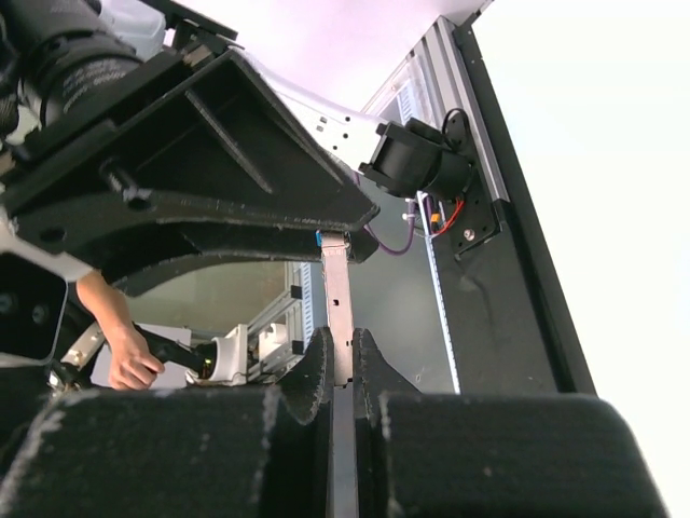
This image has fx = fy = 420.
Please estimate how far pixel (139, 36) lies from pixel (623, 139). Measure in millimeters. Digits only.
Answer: 454
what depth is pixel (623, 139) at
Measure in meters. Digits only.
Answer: 0.396
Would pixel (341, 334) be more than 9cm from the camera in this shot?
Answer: yep
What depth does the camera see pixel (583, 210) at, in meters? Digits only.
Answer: 0.416
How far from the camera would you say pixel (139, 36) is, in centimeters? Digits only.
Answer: 36.9
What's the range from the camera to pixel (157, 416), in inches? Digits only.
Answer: 1.3
